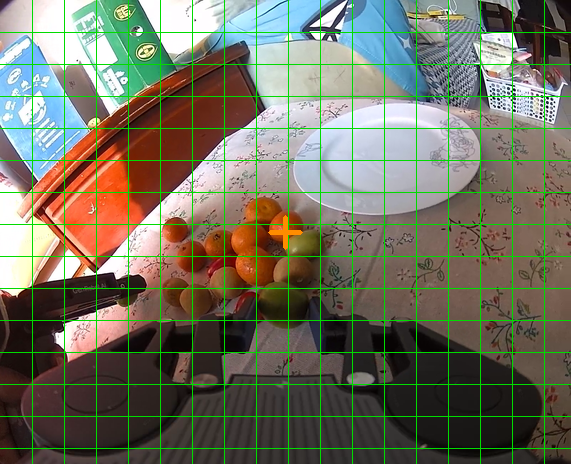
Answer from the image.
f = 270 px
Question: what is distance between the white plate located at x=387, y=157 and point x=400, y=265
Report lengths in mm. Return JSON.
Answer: {"value_mm": 132}

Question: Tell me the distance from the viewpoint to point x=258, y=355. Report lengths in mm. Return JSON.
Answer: {"value_mm": 168}

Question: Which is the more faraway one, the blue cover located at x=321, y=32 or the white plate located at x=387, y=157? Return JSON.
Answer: {"value": "blue cover"}

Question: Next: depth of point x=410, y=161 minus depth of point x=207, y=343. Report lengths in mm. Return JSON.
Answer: {"value_mm": 159}

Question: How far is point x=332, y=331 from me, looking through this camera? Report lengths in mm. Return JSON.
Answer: {"value_mm": 95}

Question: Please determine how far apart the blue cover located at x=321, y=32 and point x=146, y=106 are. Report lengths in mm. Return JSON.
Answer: {"value_mm": 287}

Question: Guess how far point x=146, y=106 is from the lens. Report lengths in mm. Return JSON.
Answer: {"value_mm": 331}

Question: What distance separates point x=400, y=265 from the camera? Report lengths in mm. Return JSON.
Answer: {"value_mm": 175}

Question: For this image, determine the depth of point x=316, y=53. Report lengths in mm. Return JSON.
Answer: {"value_mm": 347}

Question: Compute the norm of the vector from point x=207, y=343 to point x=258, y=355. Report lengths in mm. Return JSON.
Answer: {"value_mm": 105}

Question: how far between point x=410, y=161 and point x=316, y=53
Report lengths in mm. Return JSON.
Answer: {"value_mm": 258}

